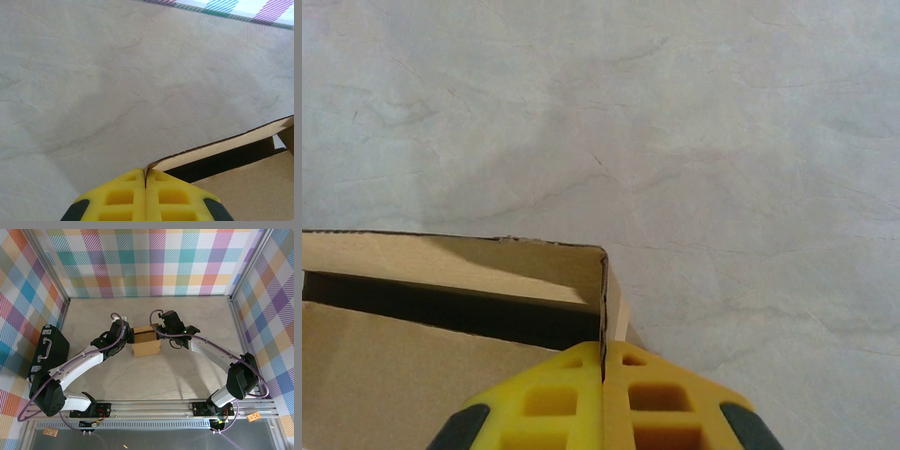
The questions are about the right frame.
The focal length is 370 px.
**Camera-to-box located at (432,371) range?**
12.7 cm

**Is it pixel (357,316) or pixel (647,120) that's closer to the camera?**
pixel (357,316)

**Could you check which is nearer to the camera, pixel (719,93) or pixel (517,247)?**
pixel (517,247)

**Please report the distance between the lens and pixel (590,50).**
36.0 cm

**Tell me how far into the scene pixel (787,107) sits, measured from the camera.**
29.5 cm

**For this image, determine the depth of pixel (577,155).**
32.4 cm

